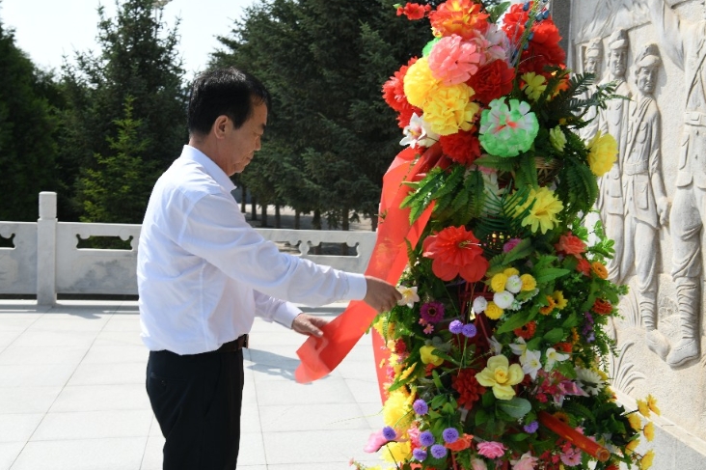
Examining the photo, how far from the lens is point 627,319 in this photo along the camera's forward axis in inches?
124

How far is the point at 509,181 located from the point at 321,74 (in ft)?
33.8

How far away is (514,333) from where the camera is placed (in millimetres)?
1807

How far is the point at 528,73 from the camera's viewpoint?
5.92 ft

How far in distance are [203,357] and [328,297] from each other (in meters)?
0.45

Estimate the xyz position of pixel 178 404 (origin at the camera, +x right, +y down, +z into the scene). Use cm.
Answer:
(-53, 52, 206)

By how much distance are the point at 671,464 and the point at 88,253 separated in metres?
6.48

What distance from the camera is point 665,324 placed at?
9.36 ft

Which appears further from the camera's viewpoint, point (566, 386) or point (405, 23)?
point (405, 23)

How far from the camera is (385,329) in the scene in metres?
1.97

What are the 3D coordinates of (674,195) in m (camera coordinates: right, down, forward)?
(1.33, -0.16, 2.78)

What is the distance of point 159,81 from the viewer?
11858 millimetres

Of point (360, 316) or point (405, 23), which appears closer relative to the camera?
point (360, 316)

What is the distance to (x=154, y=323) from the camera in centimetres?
207

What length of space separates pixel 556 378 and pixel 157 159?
1038 centimetres

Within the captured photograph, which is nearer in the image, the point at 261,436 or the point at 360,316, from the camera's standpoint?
the point at 360,316

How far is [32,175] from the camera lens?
11006 mm

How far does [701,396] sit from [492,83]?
1.70 metres

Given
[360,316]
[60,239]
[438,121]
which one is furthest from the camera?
[60,239]

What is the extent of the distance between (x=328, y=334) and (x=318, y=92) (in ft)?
32.3

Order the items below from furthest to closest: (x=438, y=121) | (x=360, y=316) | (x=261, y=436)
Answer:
1. (x=261, y=436)
2. (x=360, y=316)
3. (x=438, y=121)

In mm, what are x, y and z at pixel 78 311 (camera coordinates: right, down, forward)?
(-2919, 811, 7236)

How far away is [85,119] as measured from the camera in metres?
11.6
